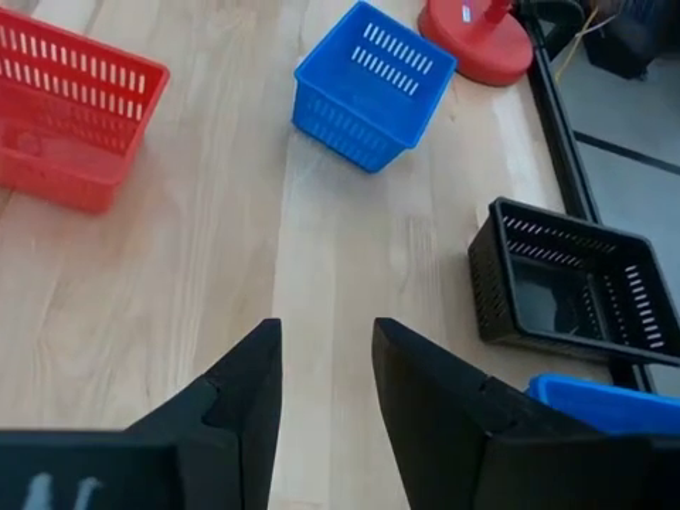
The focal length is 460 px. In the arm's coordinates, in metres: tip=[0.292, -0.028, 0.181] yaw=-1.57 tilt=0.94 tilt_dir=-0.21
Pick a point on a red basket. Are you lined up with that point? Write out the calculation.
Red basket: pixel (12, 101)
Where the gripper would land if it went straight down: (211, 454)
Gap right in the picture ≈ -0.169 m
Gap up in the picture ≈ 0.235 m
Picture right, in the arm's axes = (cos(yaw), sin(yaw)) = (cos(-1.57), sin(-1.57)) = (0.001, -1.000)
Picture up, in the arm's axes = (-sin(yaw), cos(yaw)) = (1.000, 0.001)
Move = gap right × picture right + gap up × picture up = -0.169 × (0.001, -1.000) + 0.235 × (1.000, 0.001) = (0.235, 0.169) m
Goal = tip + move = (0.292, -0.028) + (0.235, 0.169) = (0.527, 0.141) m
Length of the move = √(0.235² + 0.169²) = 0.289 m
Lined up (within 0.02 m)? 0.289 ≥ 0.02, so no
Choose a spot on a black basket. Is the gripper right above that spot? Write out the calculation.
Black basket: pixel (568, 282)
Where the gripper would land if it went straight down: (211, 454)
Gap right in the picture ≈ 0.305 m
Gap up in the picture ≈ 0.152 m
Picture right, in the arm's axes = (cos(yaw), sin(yaw)) = (cos(-1.57), sin(-1.57)) = (0.001, -1.000)
Picture up, in the arm's axes = (-sin(yaw), cos(yaw)) = (1.000, 0.001)
Move = gap right × picture right + gap up × picture up = 0.305 × (0.001, -1.000) + 0.152 × (1.000, 0.001) = (0.152, -0.305) m
Goal = tip + move = (0.292, -0.028) + (0.152, -0.305) = (0.444, -0.333) m
Length of the move = √(0.152² + (-0.305)²) = 0.341 m
Lined up (within 0.02 m)? 0.341 ≥ 0.02, so no
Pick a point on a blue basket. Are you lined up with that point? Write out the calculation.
Blue basket: pixel (373, 75)
Where the gripper would land if it went straight down: (211, 454)
Gap right in the picture ≈ 0.136 m
Gap up in the picture ≈ 0.369 m
Picture right, in the arm's axes = (cos(yaw), sin(yaw)) = (cos(-1.57), sin(-1.57)) = (0.001, -1.000)
Picture up, in the arm's axes = (-sin(yaw), cos(yaw)) = (1.000, 0.001)
Move = gap right × picture right + gap up × picture up = 0.136 × (0.001, -1.000) + 0.369 × (1.000, 0.001) = (0.369, -0.136) m
Goal = tip + move = (0.292, -0.028) + (0.369, -0.136) = (0.661, -0.164) m
Length of the move = √(0.369² + (-0.136)²) = 0.393 m
Lined up (within 0.02 m)? 0.393 ≥ 0.02, so no
